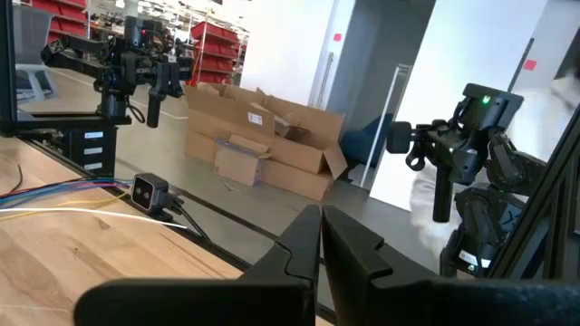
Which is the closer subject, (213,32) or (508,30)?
(508,30)

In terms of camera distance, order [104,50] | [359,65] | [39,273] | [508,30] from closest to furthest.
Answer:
[39,273] < [104,50] < [508,30] < [359,65]

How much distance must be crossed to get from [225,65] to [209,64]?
0.744 feet

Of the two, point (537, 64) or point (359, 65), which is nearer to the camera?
point (537, 64)

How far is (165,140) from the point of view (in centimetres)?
320.9

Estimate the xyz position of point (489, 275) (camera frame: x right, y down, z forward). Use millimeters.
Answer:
(288, 161, 424)

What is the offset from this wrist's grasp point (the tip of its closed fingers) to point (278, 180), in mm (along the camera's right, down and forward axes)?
(-139, 124, 2692)

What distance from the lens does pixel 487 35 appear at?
2258 millimetres

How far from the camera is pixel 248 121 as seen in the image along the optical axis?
2735 millimetres

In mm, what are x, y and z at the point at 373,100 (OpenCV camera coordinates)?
(910, -733, 3273)

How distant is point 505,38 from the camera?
222.5cm

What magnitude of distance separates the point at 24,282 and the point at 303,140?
8.431 feet

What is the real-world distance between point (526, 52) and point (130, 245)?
2.915m

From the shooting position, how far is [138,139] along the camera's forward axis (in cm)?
301.4

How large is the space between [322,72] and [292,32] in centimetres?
52.9

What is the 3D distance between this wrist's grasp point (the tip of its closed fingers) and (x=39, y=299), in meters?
0.306

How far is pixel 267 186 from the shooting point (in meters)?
2.780

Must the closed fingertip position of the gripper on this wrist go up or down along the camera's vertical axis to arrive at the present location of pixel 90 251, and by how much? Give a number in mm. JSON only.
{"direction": "down", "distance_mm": 80}

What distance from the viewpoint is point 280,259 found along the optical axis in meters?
0.064

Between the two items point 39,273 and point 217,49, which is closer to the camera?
point 39,273

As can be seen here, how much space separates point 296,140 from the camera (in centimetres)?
280.4

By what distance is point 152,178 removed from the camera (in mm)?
433

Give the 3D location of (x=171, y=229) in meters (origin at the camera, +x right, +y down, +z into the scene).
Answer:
(-0.172, 0.091, 0.417)

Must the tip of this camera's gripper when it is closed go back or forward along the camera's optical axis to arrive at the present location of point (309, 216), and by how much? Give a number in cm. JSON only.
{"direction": "back", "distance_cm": 1.9}

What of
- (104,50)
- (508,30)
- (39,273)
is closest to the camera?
(39,273)

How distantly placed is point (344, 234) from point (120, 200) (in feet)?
1.521

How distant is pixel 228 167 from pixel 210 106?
0.606 metres
